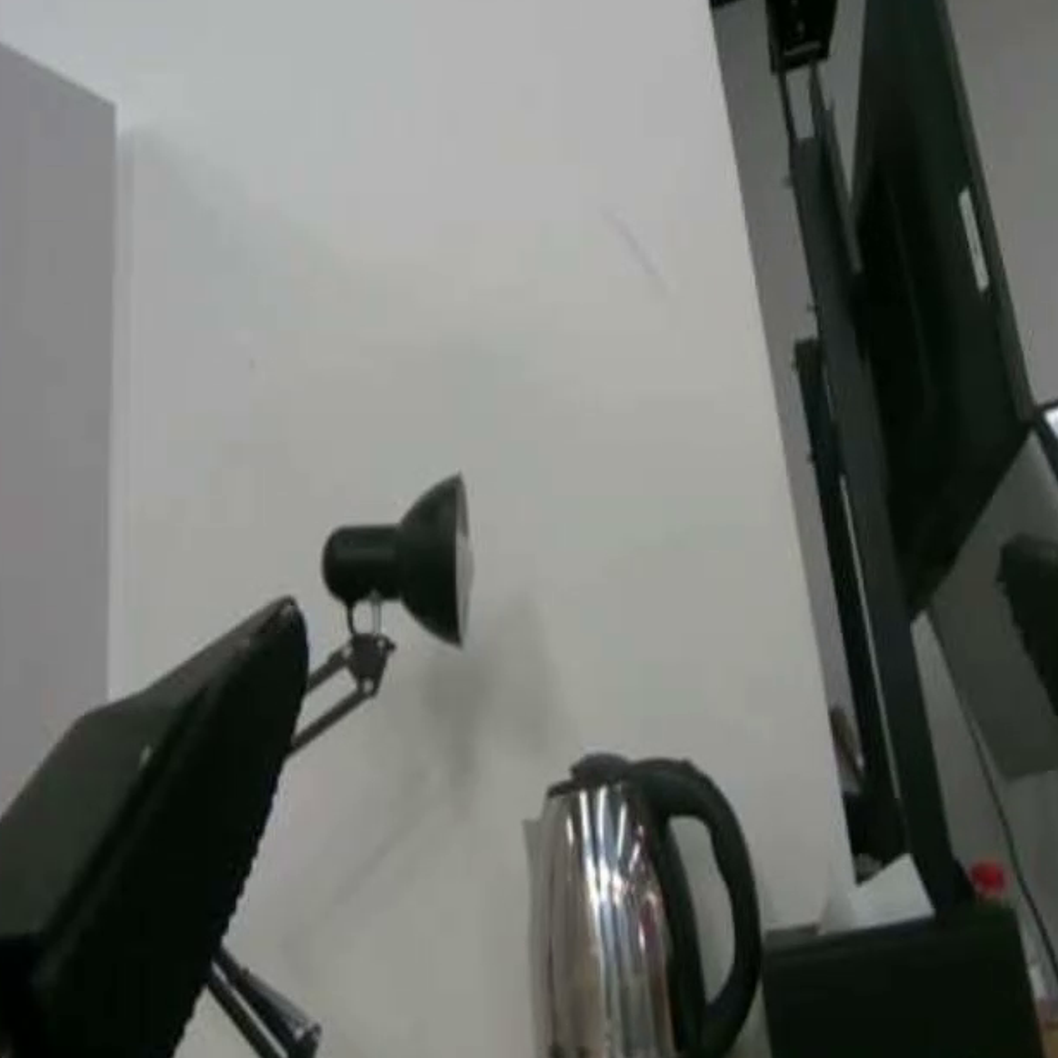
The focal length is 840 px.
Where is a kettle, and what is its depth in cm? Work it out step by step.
Pixel: (628, 1031)
Edge pixels: (530, 939), (761, 939)
Size in the image = 761 - 530 = 231 px
Physical size ≈ 20.4 cm
Distance = focal length * physical size / size in the image = 840 * 20.4 / 231 = 74.2 cm
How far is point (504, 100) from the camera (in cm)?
99.6
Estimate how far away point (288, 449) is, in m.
1.02
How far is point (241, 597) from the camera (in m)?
1.02
